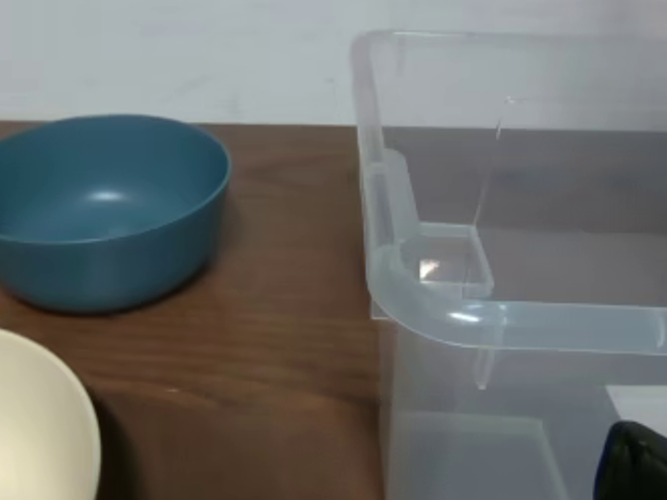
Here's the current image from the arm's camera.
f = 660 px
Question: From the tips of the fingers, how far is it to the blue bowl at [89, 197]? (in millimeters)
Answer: 405 mm

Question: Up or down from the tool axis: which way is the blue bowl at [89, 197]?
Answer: down

